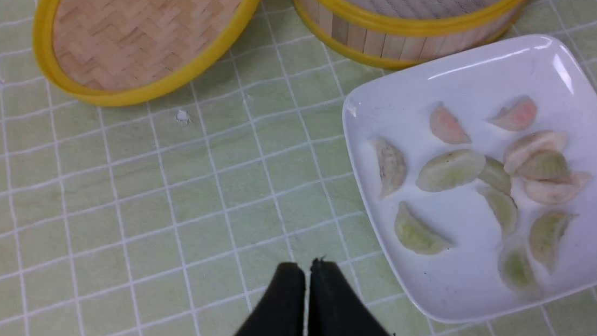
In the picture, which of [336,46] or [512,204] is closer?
[512,204]

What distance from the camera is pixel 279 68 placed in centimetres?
49.6

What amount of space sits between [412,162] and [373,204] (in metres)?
0.06

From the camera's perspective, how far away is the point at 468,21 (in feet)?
1.43

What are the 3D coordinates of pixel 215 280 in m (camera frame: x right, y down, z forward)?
(-0.073, 0.099, 0.428)

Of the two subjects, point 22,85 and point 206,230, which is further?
point 22,85

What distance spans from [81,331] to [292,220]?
0.669ft

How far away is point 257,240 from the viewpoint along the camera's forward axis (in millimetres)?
438

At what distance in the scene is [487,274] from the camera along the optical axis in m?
0.42

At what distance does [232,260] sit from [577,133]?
1.113 feet

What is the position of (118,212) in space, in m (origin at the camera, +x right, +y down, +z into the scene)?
(-0.167, 0.041, 0.452)

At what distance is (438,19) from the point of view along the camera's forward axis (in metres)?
0.43

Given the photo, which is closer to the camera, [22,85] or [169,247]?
[169,247]

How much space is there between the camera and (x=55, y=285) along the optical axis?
43.0 cm

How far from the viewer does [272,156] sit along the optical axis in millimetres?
464

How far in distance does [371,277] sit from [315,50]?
0.23 metres

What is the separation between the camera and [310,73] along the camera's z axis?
0.49m

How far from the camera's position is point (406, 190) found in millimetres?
442

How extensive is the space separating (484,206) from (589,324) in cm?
12.7

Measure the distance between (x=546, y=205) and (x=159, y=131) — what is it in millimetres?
365

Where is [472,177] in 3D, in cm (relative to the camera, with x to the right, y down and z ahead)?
(15.6, 0.9, 43.9)
